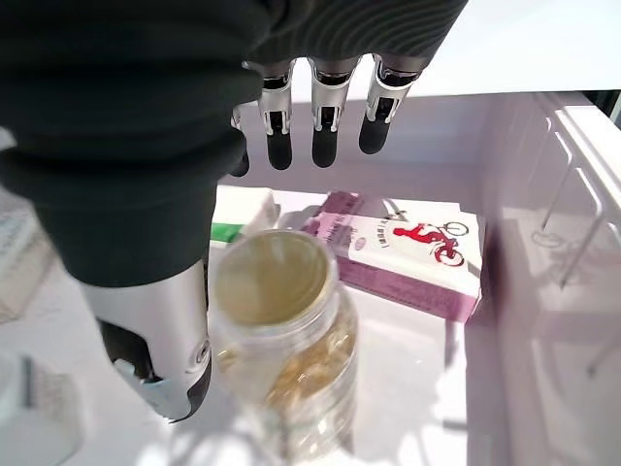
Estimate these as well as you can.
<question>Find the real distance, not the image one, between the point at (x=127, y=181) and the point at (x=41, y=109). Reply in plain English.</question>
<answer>It's about 1.3 centimeters.</answer>
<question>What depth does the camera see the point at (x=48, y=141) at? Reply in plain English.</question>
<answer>4.3 centimeters.</answer>
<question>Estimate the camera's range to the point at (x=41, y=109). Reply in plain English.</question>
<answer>It's about 3.9 centimeters away.</answer>
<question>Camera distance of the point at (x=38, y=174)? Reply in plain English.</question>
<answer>I'd estimate 4.3 centimeters.</answer>
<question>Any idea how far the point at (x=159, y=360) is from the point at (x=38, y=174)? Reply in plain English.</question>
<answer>approx 4.5 centimeters</answer>
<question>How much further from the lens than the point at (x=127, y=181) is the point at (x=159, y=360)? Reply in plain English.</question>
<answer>Depth difference is 2.1 centimeters.</answer>
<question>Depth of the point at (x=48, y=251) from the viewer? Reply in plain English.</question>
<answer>Approximately 21.2 centimeters.</answer>
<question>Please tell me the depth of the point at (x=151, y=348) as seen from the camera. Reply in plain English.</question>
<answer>Roughly 6.5 centimeters.</answer>
